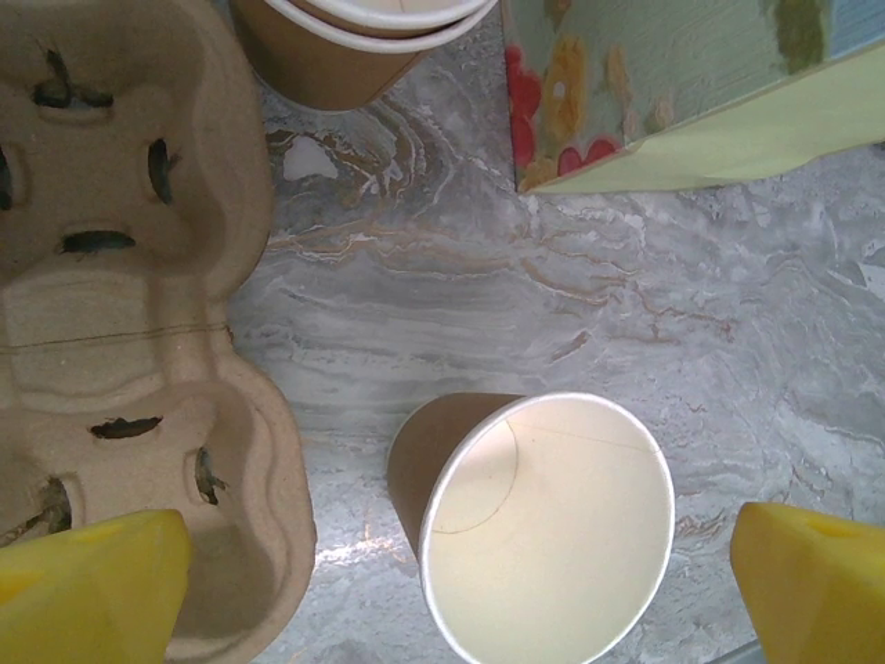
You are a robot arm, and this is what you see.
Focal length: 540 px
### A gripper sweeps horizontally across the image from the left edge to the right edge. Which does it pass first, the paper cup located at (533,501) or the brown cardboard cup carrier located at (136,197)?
the brown cardboard cup carrier

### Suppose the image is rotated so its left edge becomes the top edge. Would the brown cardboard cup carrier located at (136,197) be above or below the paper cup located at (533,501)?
above

